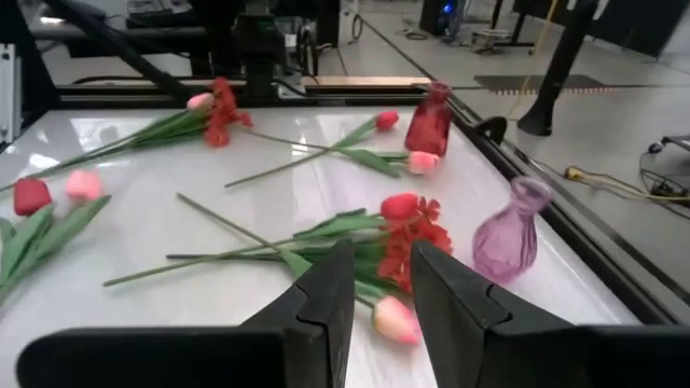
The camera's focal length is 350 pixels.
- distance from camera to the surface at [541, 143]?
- Somewhere near 253.1 centimeters.
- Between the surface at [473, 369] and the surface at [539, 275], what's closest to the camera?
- Closer: the surface at [473, 369]
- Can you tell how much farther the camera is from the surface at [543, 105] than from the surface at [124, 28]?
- Estimated 182.3 centimeters.
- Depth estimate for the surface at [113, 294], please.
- Roughly 32.0 centimeters from the viewpoint.
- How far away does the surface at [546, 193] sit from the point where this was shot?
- I'd say 30.9 centimeters.
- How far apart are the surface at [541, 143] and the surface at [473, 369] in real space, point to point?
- I get 285.8 centimeters.
